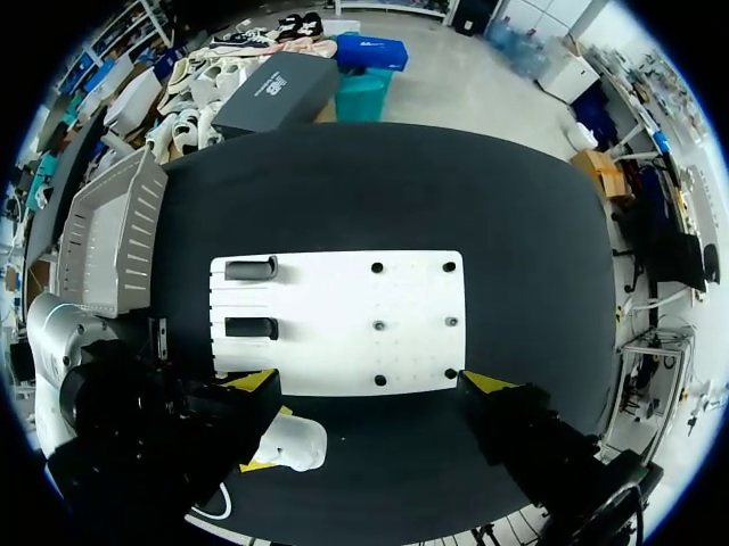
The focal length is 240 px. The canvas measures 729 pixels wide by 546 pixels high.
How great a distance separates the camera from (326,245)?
0.262 metres

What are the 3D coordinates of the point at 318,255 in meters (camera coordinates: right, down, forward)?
(-0.055, -0.033, 0.253)

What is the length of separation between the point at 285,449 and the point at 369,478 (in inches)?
8.79

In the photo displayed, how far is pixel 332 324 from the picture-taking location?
24.8cm

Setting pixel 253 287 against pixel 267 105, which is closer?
pixel 253 287

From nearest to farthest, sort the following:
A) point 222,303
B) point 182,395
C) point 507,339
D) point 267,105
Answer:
point 182,395 → point 222,303 → point 507,339 → point 267,105

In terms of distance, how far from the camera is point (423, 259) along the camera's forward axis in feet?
0.849

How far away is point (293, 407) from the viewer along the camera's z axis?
24.6cm

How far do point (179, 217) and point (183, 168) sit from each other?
90 millimetres

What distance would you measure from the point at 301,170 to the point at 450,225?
19.7cm

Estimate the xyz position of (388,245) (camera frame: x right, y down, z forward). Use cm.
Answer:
(2.2, -4.6, 26.6)

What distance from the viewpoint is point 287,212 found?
0.863ft

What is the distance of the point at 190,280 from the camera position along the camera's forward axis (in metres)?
0.251

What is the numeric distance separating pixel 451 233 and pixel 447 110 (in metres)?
1.388

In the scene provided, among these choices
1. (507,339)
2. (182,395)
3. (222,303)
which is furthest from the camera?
(507,339)

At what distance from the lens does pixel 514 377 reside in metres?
0.262

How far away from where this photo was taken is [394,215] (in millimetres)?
269

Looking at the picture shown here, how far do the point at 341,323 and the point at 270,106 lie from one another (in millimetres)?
528

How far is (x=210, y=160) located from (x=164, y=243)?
0.140 metres

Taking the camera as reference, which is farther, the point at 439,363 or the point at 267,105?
the point at 267,105

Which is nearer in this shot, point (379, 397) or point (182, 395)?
point (182, 395)

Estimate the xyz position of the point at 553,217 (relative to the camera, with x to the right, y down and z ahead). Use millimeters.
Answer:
(287, -107, 285)

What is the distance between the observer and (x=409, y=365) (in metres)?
0.249
